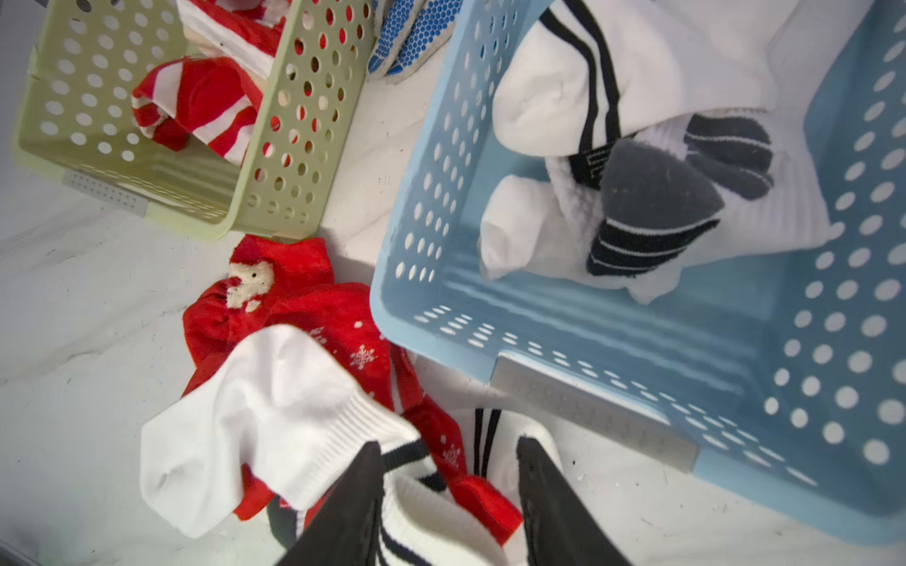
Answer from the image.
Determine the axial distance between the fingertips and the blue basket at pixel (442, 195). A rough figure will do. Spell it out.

Twelve centimetres

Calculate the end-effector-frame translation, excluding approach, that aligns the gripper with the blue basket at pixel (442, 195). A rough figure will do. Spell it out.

Left by zero centimetres; up by four centimetres

